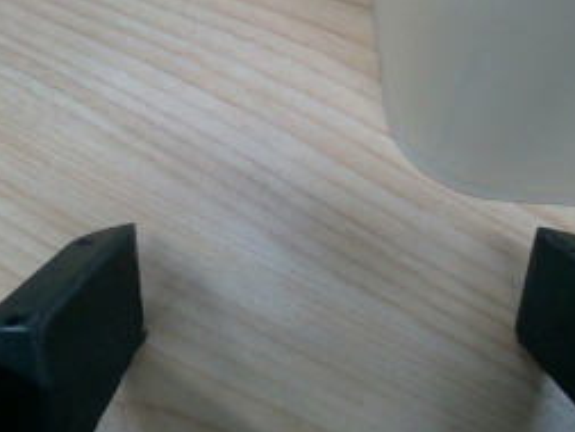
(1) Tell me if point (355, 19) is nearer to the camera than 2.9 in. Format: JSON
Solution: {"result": false}
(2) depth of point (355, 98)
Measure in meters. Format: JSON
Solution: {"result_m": 0.133}
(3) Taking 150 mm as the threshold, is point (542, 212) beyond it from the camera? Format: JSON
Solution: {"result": false}
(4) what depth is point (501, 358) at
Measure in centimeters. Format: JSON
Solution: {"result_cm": 9.9}
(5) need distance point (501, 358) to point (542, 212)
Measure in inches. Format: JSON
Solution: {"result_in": 1.5}
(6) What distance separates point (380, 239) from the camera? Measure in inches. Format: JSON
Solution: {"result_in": 4.4}
